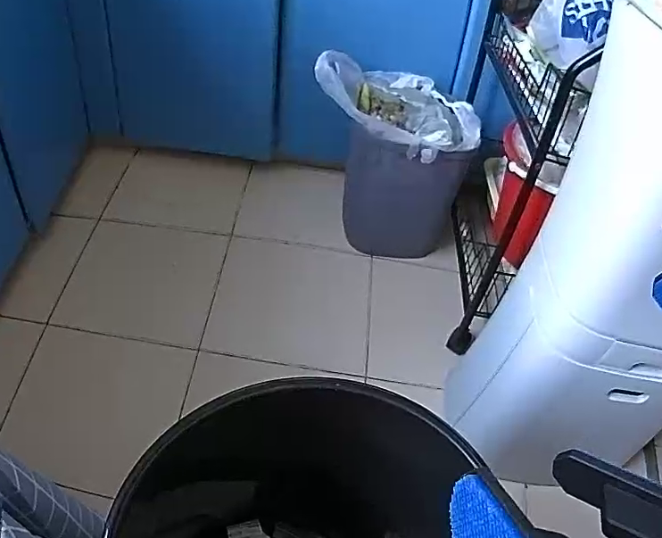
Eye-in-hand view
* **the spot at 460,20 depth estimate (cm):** 101.6
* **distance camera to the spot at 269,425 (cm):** 32.8
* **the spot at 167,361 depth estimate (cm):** 91.9
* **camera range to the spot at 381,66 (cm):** 110.3
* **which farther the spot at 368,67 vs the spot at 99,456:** spot at 368,67
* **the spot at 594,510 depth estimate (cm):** 83.0
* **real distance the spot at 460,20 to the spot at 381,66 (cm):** 19.8
